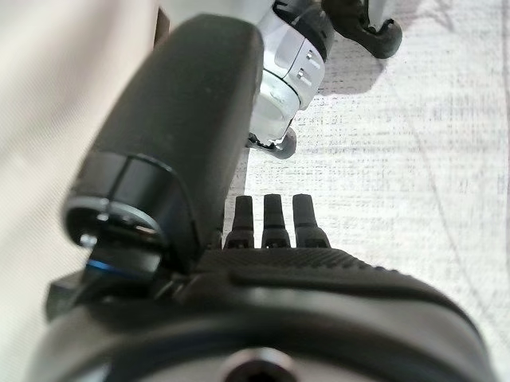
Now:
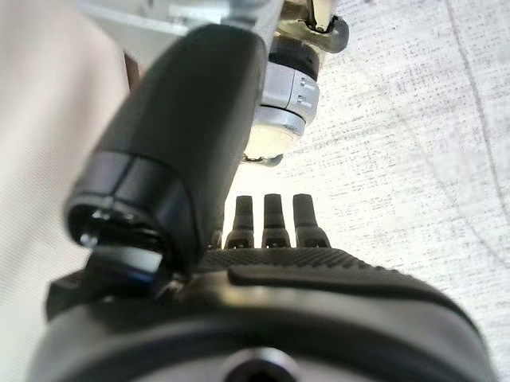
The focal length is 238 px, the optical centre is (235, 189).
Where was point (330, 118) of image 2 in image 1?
[354, 125]
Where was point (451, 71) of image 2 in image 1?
[493, 110]
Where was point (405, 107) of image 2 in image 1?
[434, 135]
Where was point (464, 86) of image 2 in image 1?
[502, 130]
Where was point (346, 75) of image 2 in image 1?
[383, 85]
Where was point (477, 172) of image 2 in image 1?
[489, 221]
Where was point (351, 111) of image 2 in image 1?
[379, 123]
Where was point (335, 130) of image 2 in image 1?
[355, 139]
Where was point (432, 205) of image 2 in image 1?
[432, 242]
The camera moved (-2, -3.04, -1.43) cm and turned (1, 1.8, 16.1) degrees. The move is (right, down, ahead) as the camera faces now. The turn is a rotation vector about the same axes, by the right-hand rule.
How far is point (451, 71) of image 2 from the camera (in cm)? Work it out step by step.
Same point in image 1: (493, 110)
Lens distortion: small
Without the rotation = (493, 110) rotated by (-1, -1.8, -16.1) degrees = (446, 52)
Disparity in y = 52 - 71 = -19 px
Pixels from centre = 52 - 189 = -137 px
Depth = (focal length * move down - pixels from centre * move ahead) / disparity = (238 * (-3.04) - (-137) * (-1.43)) / (-19) = (-723.52 - 195.91) / (-19) = -919.43 / (-19) = 48.4 cm
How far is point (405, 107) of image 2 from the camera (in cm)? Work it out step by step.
Same point in image 1: (434, 135)
Lens distortion: small
Without the rotation = (434, 135) rotated by (-1, -1.8, -16.1) degrees = (399, 90)
Disparity in y = 90 - 107 = -17 px
Pixels from centre = 90 - 189 = -99 px
Depth = (focal length * move down - pixels from centre * move ahead) / disparity = (238 * (-3.04) - (-99) * (-1.43)) / (-17) = (-723.52 - 141.57) / (-17) = -865.09 / (-17) = 50.9 cm
